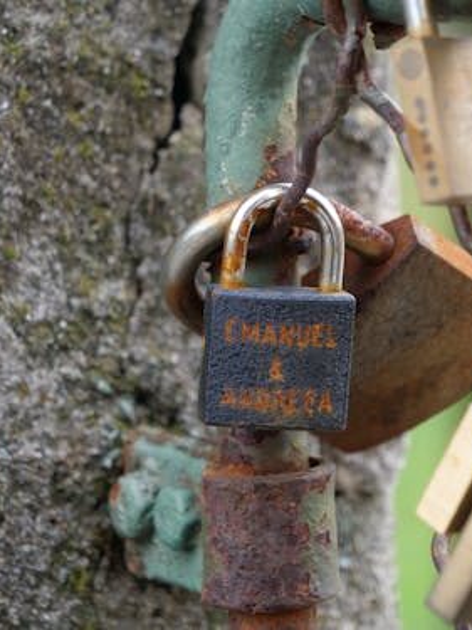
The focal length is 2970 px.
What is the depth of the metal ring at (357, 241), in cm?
81.3
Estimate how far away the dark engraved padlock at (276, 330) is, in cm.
78.4
